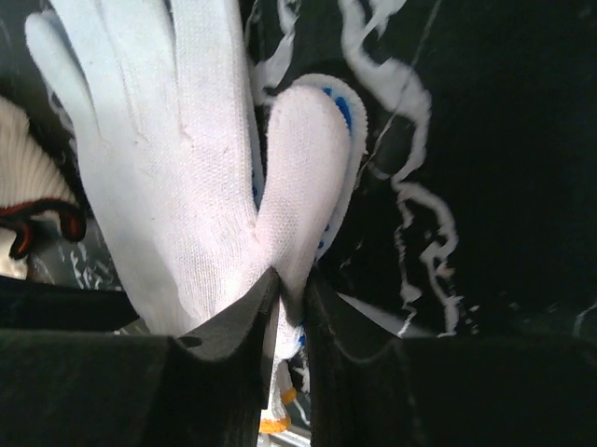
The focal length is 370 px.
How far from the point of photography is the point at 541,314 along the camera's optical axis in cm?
11.3

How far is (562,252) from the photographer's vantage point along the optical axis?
0.338 feet

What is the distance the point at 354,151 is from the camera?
0.12 meters

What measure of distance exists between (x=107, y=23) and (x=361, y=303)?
14.4cm

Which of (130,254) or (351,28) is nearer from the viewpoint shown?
(351,28)

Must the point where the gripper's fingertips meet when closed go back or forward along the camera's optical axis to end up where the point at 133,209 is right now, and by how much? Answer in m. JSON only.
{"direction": "forward", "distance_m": 0.019}

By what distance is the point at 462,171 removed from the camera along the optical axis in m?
0.11

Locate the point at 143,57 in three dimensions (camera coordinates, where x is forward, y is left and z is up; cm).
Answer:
(13.5, 5.8, 6.4)

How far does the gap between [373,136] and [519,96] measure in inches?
1.60

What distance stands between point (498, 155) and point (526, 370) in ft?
0.28

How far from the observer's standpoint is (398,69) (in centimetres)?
10.5

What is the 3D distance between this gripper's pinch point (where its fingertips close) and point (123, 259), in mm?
93

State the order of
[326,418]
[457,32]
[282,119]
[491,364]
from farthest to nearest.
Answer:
[282,119] > [457,32] > [326,418] > [491,364]

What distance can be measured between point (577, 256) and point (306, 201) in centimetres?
8.2

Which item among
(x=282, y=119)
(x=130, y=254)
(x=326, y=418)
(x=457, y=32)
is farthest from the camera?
(x=130, y=254)

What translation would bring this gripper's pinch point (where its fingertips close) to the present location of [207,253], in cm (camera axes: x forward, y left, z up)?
(0.6, 3.6, 0.8)

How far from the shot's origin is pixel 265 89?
12.9 cm

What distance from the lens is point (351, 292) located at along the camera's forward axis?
0.15 m

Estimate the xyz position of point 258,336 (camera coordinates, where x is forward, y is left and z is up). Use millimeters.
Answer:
(78, 9, -23)

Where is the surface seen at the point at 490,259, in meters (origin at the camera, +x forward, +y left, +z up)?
(0.114, -0.060, -0.010)

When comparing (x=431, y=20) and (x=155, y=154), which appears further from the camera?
(x=155, y=154)

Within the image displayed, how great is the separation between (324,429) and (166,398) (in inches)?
1.77

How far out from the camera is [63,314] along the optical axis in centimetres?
18.7

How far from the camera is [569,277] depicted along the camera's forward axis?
0.10 metres

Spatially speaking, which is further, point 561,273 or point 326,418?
point 561,273

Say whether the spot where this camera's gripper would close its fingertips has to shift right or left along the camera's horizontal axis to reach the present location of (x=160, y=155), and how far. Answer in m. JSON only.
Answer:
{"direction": "left", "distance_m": 0.054}

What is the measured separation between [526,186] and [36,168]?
224 millimetres
